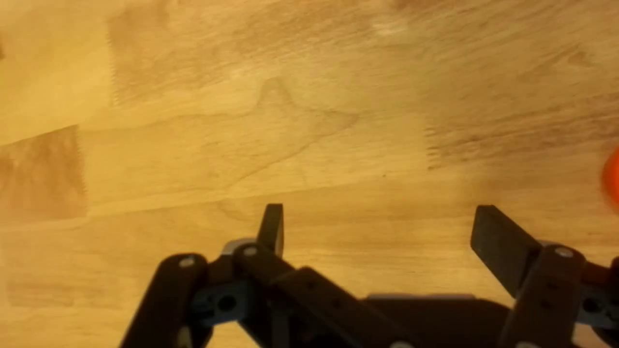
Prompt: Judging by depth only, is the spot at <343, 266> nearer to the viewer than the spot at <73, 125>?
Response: yep

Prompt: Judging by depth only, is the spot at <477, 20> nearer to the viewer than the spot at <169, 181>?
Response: yep

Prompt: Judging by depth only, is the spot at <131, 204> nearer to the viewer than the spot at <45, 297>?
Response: yep

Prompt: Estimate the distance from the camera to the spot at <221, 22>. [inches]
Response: 9.1 inches

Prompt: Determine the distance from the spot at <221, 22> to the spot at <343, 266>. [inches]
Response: 6.8 inches

